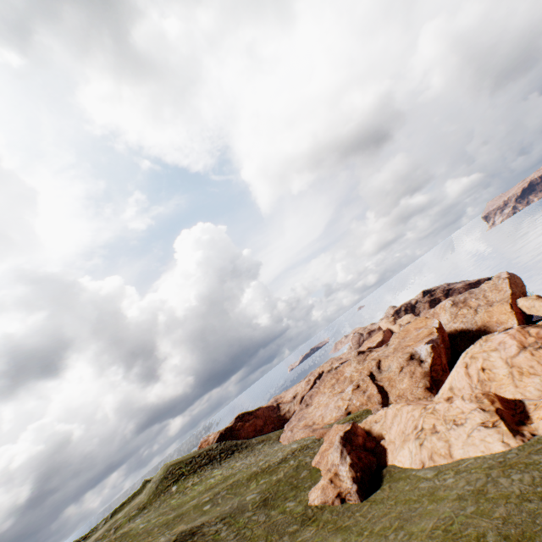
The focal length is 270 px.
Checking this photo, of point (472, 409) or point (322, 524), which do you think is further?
point (472, 409)

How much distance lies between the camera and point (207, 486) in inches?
1486

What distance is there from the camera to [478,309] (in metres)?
60.5

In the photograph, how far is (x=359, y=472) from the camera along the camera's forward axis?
2150cm

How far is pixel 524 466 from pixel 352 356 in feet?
192

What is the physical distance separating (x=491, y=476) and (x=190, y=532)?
21646 millimetres

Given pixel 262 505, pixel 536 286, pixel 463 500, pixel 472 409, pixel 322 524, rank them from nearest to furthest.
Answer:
pixel 463 500, pixel 322 524, pixel 472 409, pixel 262 505, pixel 536 286

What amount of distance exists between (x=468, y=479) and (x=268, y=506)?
16.2 metres

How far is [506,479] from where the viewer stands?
13.2m

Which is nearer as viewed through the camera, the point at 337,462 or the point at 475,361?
the point at 337,462

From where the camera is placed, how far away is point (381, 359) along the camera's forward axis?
51344 mm

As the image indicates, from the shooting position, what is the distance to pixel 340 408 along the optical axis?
4572 cm

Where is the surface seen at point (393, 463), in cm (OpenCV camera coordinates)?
(1047, 1648, 2319)

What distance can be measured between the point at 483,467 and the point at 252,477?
2609cm

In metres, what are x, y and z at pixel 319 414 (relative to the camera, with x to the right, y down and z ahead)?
(8.80, 25.94, 48.97)

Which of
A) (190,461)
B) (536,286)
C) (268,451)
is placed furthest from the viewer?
(536,286)

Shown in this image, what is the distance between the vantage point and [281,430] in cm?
5828

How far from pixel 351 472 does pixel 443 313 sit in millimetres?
63192

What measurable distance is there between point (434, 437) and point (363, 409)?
879 inches

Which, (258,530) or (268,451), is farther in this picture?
(268,451)

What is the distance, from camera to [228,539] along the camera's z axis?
64.5 feet

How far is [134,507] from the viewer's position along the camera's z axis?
45.5 meters

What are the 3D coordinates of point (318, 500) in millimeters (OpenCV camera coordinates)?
(3653, 17870, 21062)
